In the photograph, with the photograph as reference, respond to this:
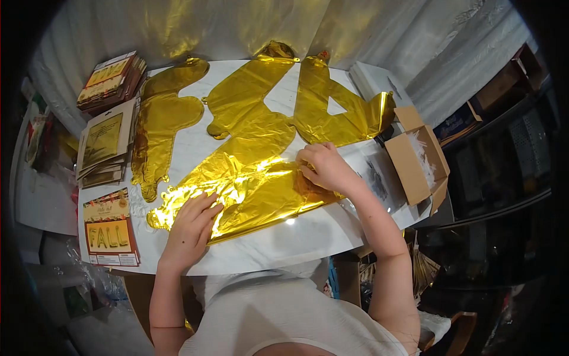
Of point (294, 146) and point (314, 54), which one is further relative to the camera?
point (314, 54)

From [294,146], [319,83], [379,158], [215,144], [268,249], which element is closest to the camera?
[268,249]

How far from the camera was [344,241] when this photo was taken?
400 mm

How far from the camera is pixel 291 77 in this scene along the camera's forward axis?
52.0 centimetres

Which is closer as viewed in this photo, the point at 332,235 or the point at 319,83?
the point at 332,235

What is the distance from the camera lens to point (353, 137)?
499mm

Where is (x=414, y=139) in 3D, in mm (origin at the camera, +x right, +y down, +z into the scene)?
(430, -110, 500)

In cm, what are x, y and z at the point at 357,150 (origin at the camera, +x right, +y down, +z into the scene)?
(19.8, -6.1, 48.8)

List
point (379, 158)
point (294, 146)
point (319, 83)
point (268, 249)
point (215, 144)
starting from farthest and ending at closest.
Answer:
point (319, 83) > point (379, 158) > point (294, 146) > point (215, 144) > point (268, 249)

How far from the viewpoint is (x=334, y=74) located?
0.585 metres

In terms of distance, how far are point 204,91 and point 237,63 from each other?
156 millimetres

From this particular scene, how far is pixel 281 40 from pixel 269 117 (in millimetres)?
302

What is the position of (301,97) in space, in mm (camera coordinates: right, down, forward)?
(40, -218, 502)

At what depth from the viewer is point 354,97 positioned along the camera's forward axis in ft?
1.843

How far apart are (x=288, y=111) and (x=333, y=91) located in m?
0.201

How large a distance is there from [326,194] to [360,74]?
17.65 inches

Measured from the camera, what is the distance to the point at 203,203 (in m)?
0.332

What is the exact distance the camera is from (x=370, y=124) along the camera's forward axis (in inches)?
20.37

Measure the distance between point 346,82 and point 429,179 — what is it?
45.7cm

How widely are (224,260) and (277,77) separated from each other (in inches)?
20.36

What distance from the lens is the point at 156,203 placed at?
1.036 feet

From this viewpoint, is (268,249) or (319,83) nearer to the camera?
(268,249)

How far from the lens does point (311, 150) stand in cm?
37.9
